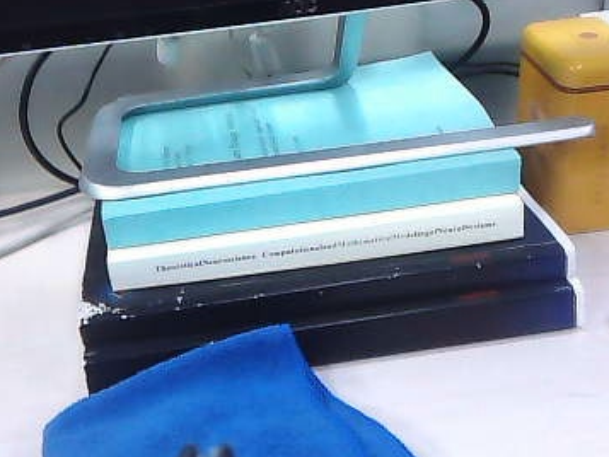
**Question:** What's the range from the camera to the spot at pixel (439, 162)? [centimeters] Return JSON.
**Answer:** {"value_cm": 48.0}

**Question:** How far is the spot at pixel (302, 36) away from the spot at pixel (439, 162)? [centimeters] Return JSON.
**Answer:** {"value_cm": 21.5}

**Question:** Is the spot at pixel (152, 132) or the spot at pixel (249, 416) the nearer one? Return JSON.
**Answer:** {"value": "spot at pixel (249, 416)"}

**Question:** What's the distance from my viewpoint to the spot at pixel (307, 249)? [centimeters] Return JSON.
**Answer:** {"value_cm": 47.4}

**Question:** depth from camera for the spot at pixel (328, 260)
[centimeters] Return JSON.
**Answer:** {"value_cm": 47.8}

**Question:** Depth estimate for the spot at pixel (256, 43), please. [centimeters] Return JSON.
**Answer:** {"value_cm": 62.5}

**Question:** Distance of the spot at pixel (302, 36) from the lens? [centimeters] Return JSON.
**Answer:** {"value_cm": 63.8}

